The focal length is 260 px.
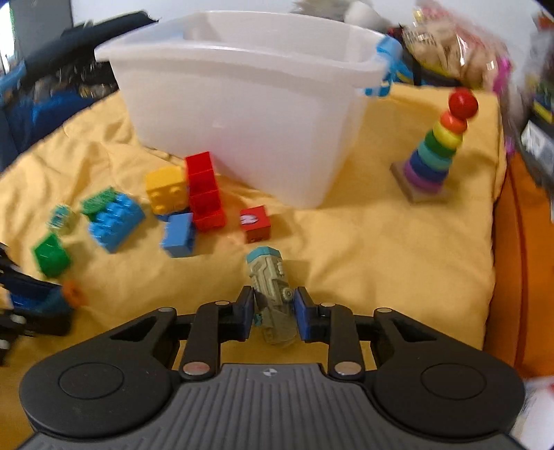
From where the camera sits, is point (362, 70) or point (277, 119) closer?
point (362, 70)

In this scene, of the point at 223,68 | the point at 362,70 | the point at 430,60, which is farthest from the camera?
the point at 430,60

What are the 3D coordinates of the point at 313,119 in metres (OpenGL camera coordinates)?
(0.022, 0.067, -0.141)

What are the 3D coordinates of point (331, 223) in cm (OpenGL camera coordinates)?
(4.5, 0.8, -20.4)

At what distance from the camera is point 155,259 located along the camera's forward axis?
17.8 cm

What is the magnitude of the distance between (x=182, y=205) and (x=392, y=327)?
165mm

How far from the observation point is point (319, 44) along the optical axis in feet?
0.720

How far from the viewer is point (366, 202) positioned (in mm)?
226

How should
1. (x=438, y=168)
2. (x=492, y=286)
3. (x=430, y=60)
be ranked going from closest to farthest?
1. (x=492, y=286)
2. (x=438, y=168)
3. (x=430, y=60)

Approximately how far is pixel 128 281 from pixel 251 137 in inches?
5.43

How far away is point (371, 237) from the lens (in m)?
0.197

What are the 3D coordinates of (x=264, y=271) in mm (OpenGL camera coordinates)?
(-6, -20, -132)

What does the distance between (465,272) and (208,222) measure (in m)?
0.214

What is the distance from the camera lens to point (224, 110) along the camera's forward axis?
6.55 inches

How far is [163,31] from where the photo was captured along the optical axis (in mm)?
210

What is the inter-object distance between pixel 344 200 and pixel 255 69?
0.138 metres

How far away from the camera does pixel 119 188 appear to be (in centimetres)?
21.1

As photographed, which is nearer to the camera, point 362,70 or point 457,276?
point 362,70

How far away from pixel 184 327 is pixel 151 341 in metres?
0.017

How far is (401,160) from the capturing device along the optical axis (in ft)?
0.871

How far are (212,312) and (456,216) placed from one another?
9.92 inches

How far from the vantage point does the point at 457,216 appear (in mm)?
219
